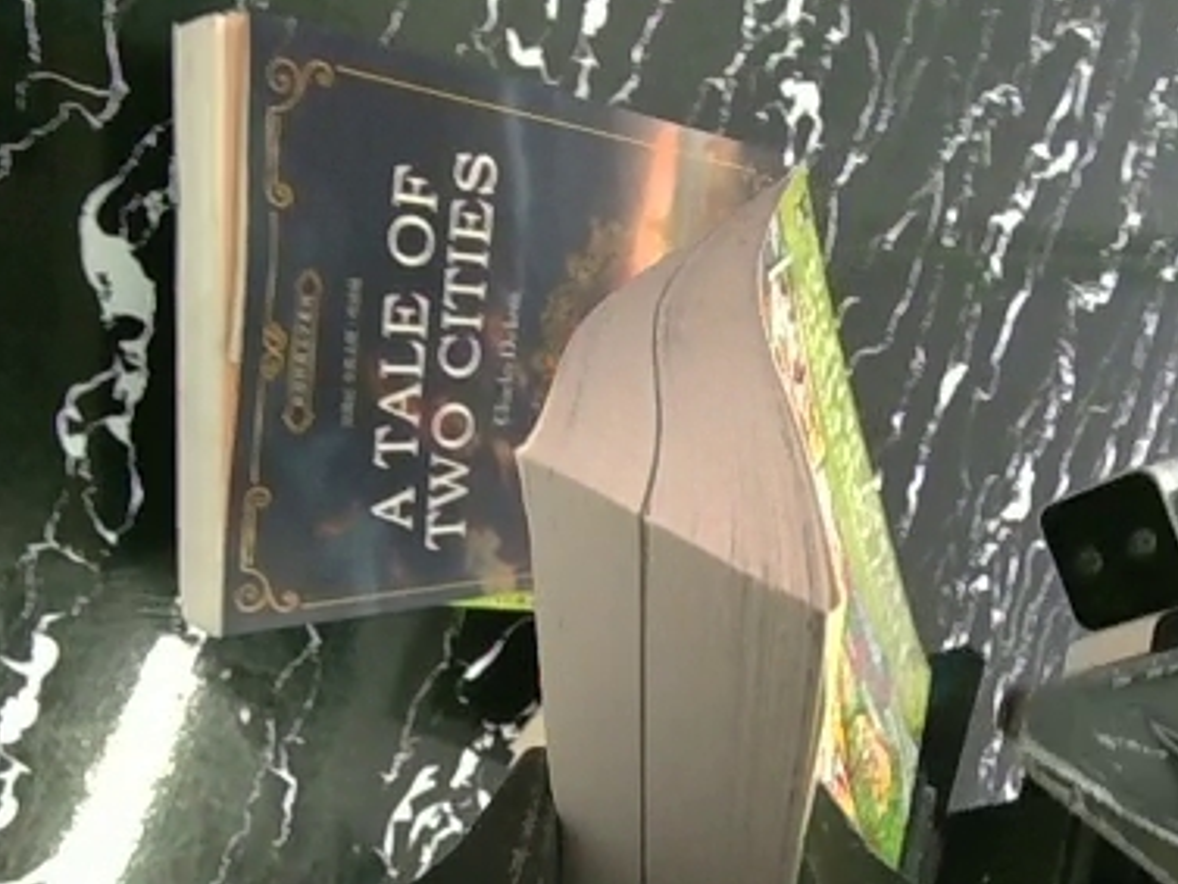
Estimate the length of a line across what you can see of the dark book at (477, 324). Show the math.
Physical size ≈ 14.6 cm
Edge pixels: (475, 71), (480, 602)
Size in the image = √((480 − 475)² + (602 − 71)²) = 531 px
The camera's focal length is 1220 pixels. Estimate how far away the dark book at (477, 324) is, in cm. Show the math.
Distance from the camera = focal length × physical size / size in the image = 1220 × 14.6 / 531 = 33.5 cm
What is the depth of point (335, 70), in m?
0.283
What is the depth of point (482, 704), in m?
0.435
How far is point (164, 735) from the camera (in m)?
0.343
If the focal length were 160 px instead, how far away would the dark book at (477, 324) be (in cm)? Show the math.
Distance from the camera = focal length × physical size / size in the image = 160 × 14.6 / 531 = 4.4 cm
